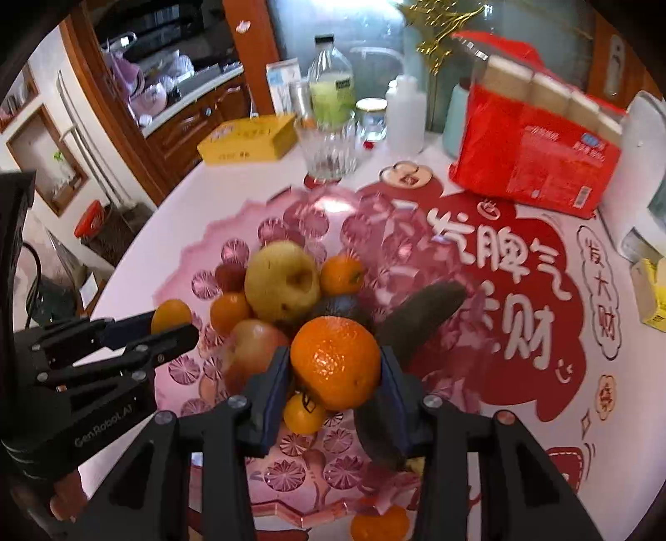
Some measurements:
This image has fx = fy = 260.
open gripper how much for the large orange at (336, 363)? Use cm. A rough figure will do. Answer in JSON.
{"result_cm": 4}

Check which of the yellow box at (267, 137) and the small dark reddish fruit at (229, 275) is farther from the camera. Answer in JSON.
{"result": "yellow box"}

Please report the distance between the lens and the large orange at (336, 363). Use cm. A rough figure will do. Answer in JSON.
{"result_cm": 10}

